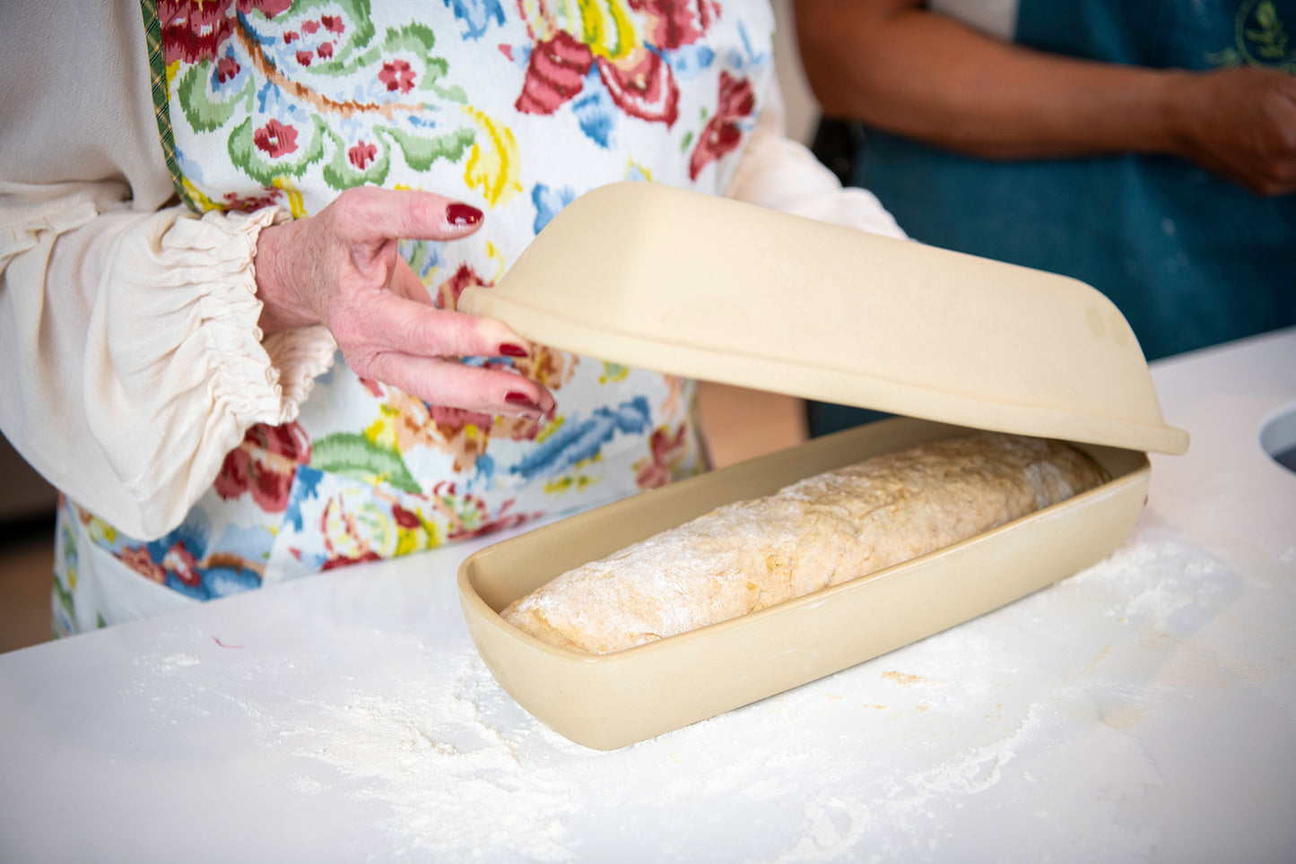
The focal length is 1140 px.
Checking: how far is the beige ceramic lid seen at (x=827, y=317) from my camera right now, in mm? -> 500
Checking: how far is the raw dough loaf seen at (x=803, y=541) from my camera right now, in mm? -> 567
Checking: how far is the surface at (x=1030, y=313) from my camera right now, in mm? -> 566
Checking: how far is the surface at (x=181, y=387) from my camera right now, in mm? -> 578
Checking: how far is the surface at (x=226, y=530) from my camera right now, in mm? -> 682
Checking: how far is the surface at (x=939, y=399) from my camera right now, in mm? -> 515
